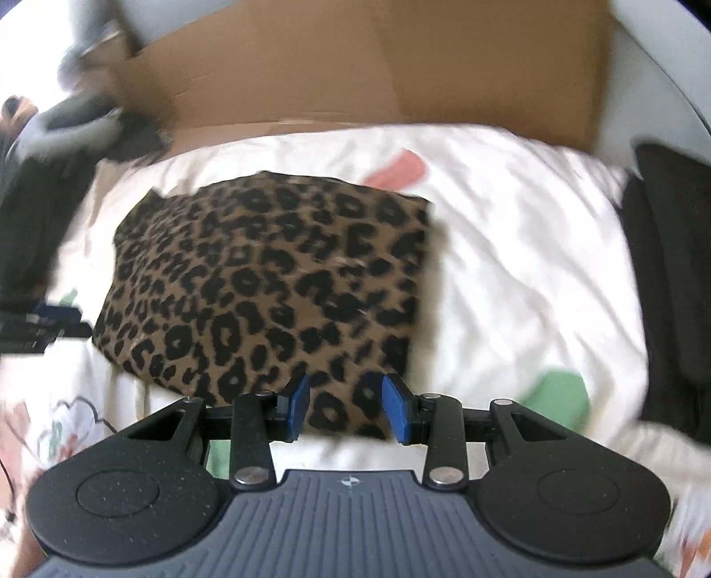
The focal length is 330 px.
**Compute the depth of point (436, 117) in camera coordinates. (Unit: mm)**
333 millimeters

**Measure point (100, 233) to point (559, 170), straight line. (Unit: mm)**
576 millimeters

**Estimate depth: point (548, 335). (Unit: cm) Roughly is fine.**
17 centimeters

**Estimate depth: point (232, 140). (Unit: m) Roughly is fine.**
0.45 meters

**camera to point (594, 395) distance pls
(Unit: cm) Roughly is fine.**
14 centimeters

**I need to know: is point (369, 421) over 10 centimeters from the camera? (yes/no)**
yes

